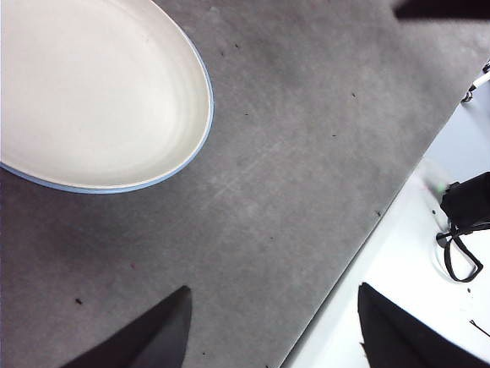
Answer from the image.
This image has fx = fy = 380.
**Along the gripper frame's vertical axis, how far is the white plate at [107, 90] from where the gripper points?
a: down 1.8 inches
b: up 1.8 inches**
b

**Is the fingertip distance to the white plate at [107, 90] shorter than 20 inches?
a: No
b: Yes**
b

